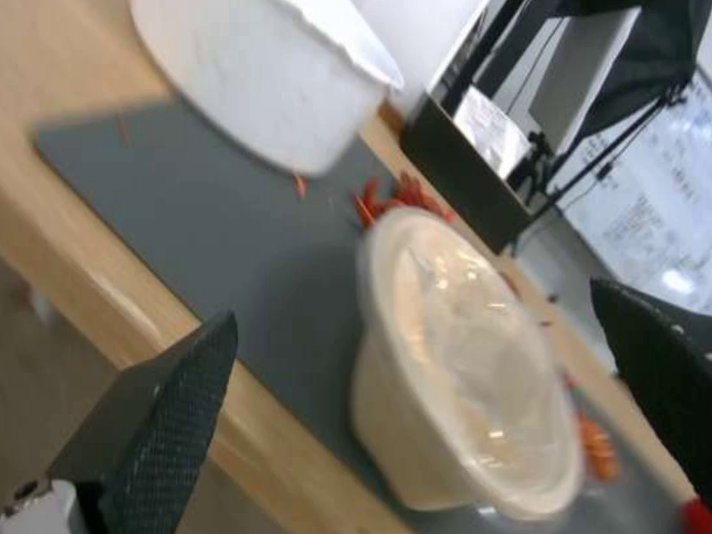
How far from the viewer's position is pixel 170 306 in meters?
0.193

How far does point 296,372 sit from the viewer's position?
21.7cm

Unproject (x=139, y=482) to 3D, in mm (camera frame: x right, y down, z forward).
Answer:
(-37, 28, 74)

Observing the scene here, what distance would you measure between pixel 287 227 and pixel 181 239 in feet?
0.270

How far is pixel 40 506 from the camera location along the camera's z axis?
0.063 m

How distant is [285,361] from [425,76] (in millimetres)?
600

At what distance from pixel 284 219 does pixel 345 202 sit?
88 millimetres

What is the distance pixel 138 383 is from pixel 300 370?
0.444 ft

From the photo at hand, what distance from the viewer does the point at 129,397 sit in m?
0.083

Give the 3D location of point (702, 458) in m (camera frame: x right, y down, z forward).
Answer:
(0.065, 0.027, 0.077)

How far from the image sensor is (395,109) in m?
0.698

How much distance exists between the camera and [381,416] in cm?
20.0

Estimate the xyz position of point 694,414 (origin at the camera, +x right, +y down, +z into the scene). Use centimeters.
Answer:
(6.5, 2.1, 7.8)

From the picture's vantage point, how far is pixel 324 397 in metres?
0.221

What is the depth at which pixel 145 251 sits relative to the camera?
19.7cm

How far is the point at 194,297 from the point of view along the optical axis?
0.660 feet

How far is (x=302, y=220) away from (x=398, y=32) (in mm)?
498

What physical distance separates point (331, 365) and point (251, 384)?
54 mm
